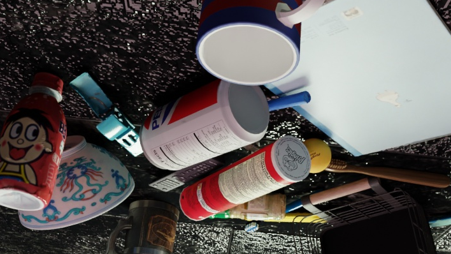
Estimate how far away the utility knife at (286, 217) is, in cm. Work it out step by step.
Opposite edges: (231, 216), (330, 217)
Physical span across the view ~ 15.3 cm
Span in pixels = sqrt((330 - 231)**2 + (217 - 216)**2) = 99 px
Focal length ~ 580 px
Distance = focal length * physical span / span in pixels = 580 * 15.3 / 99 = 89.6 cm
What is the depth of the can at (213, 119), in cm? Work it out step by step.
Opposite edges: (141, 146), (267, 100)
Physical span across the view ~ 13.8 cm
Span in pixels = sqrt((267 - 141)**2 + (146 - 100)**2) = 134 px
Distance = focal length * physical span / span in pixels = 580 * 13.8 / 134 = 59.7 cm
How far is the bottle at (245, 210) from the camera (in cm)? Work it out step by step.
Opposite edges: (210, 217), (284, 215)
Physical span across the view ~ 10.7 cm
Span in pixels = sqrt((284 - 210)**2 + (217 - 215)**2) = 74 px
Distance = focal length * physical span / span in pixels = 580 * 10.7 / 74 = 83.9 cm
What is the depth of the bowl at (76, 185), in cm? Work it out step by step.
Opposite edges: (83, 136), (24, 227)
Physical span across the view ~ 13.1 cm
Span in pixels = sqrt((83 - 24)**2 + (227 - 136)**2) = 108 px
Distance = focal length * physical span / span in pixels = 580 * 13.1 / 108 = 70.4 cm
